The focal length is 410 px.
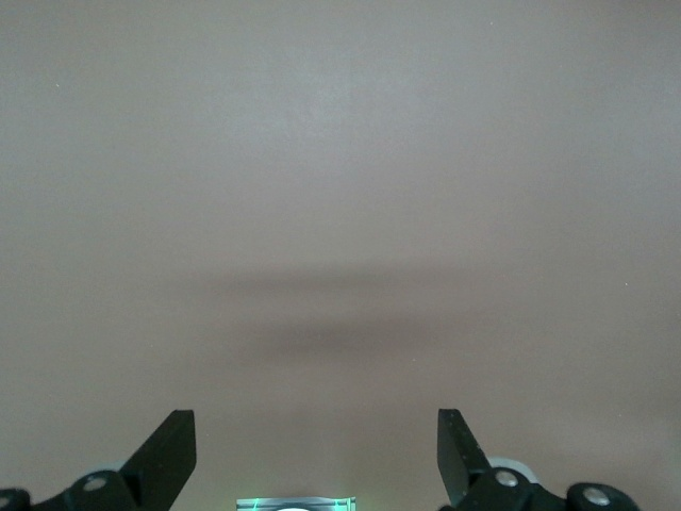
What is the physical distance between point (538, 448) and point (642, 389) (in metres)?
0.188

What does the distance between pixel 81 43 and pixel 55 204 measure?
213mm

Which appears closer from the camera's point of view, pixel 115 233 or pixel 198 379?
pixel 115 233

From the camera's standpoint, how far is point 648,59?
544mm

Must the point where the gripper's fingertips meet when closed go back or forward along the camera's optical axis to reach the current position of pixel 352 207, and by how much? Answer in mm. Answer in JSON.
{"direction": "forward", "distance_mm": 410}

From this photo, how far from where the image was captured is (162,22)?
1.689 feet

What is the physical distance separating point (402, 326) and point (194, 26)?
49.2 cm

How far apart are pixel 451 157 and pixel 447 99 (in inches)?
2.96

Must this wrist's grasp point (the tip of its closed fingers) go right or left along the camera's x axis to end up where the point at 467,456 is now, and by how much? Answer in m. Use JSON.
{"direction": "right", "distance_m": 0.045}

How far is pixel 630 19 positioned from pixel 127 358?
83.7 centimetres

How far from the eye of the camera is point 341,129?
21.68 inches

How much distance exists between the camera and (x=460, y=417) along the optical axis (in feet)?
0.465

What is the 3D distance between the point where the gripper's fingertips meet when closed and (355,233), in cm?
43.0

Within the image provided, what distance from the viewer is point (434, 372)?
2.078 ft

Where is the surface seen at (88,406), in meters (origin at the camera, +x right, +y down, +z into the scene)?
(-0.391, 0.224, 0.627)

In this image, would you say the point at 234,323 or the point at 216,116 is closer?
the point at 216,116

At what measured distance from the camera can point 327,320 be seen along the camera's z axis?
2.000 ft

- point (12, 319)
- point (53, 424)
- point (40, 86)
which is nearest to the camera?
point (40, 86)

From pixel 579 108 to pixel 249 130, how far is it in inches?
17.56

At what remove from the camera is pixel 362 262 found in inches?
23.28

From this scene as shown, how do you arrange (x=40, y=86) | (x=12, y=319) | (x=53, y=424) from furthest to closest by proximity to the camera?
(x=53, y=424)
(x=12, y=319)
(x=40, y=86)

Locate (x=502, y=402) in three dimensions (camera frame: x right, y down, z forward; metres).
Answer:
(0.252, 0.226, 0.649)

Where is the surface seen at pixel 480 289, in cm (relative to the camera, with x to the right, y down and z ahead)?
(20.1, 4.3, 60.7)

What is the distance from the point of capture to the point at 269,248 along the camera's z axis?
583 millimetres

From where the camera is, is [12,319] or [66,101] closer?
[66,101]

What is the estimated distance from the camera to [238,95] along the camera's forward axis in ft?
1.762

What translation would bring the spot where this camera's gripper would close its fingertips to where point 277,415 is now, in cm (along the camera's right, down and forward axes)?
(-9.4, 18.0, 47.7)
